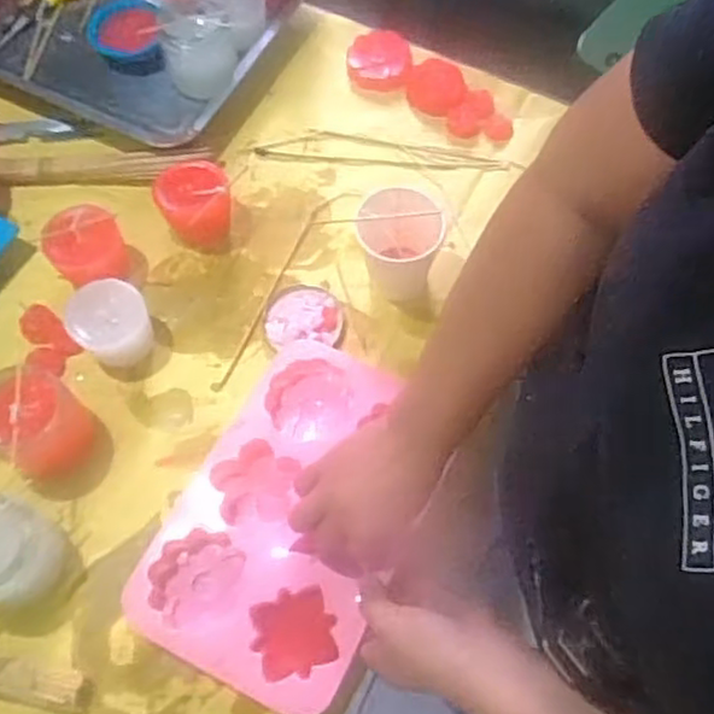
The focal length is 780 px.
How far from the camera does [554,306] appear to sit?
0.440 meters

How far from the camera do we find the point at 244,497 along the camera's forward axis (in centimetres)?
63.6

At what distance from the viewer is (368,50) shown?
0.791 m

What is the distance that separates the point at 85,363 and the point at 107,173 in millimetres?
193

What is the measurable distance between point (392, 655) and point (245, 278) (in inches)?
13.86

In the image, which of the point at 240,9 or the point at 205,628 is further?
the point at 240,9

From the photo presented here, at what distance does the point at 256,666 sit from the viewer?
567 mm

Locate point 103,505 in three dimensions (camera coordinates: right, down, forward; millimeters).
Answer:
(-200, 117, 639)

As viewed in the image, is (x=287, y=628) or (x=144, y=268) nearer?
(x=287, y=628)

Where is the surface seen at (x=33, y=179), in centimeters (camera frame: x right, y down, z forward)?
(-30.2, -16.7, 74.7)

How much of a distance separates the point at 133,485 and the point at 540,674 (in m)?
0.349

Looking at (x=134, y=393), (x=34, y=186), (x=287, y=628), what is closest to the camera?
(x=287, y=628)

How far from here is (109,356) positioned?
2.165ft

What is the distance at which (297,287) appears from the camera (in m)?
0.707

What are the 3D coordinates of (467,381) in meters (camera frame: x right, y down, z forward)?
(0.071, 0.016, 0.501)

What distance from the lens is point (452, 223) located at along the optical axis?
2.416ft

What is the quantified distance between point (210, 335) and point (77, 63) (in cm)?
32.8

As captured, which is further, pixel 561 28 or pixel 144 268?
pixel 561 28

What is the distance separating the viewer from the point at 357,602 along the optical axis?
57.5 centimetres

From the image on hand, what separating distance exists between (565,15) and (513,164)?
67.4cm

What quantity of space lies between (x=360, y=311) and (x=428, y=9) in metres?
0.815

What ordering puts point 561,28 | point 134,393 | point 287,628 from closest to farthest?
point 287,628
point 134,393
point 561,28

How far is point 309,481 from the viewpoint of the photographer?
1.880 ft
